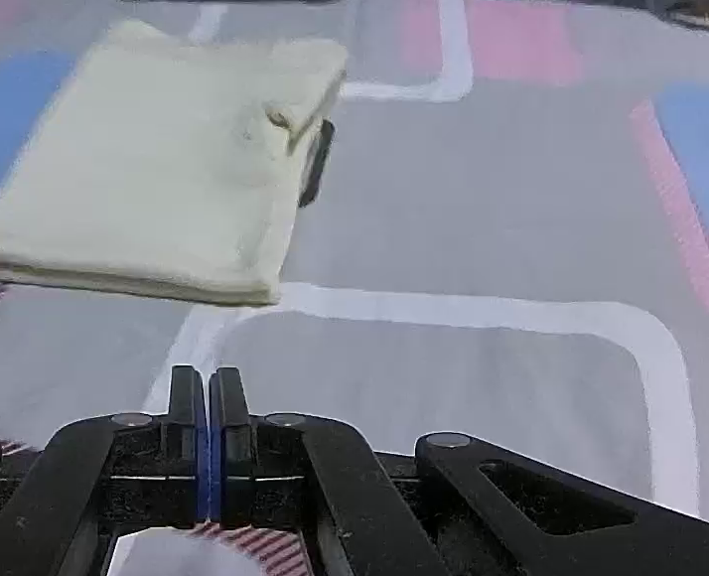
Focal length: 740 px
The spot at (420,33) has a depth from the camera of 64 cm.
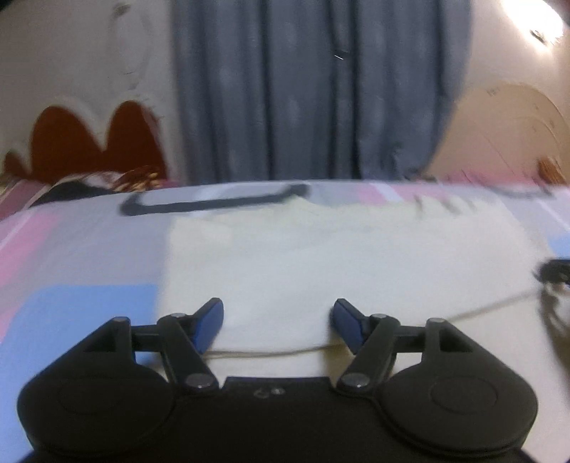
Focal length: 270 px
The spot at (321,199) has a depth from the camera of 30 cm.
